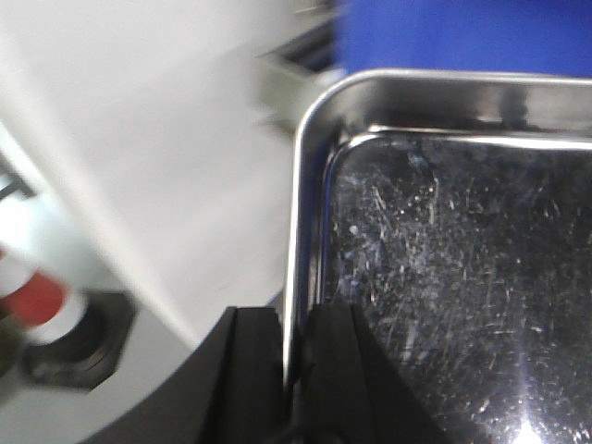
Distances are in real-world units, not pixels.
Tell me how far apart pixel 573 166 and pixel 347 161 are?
80mm

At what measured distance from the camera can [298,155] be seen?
0.15 meters

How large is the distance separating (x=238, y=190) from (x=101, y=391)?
33.77 inches

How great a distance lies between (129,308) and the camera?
1.41 meters

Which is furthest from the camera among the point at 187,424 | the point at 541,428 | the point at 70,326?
the point at 70,326

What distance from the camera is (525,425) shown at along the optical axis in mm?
137

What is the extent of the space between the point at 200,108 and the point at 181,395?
56.5 centimetres

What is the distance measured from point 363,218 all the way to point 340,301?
28 mm

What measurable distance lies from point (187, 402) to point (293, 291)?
0.05 m

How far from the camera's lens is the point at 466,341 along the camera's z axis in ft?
0.47

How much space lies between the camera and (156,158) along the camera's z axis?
60.5 centimetres

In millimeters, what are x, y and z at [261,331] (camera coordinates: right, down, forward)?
(-5, 28, 97)

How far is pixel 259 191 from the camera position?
80.7cm

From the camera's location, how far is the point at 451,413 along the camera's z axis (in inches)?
5.45

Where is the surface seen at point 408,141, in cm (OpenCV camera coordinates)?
(4.3, -2.1, 16.2)

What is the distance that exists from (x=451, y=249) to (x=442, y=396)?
0.150ft

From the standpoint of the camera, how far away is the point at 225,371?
82mm

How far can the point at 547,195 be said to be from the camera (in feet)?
0.52

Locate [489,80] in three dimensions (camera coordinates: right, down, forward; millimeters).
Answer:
(67, -40, 151)

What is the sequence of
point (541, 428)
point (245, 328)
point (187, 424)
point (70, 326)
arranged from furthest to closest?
point (70, 326) > point (541, 428) > point (245, 328) > point (187, 424)

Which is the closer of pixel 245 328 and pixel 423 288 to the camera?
pixel 245 328

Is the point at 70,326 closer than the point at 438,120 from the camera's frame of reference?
No

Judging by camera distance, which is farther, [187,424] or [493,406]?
[493,406]
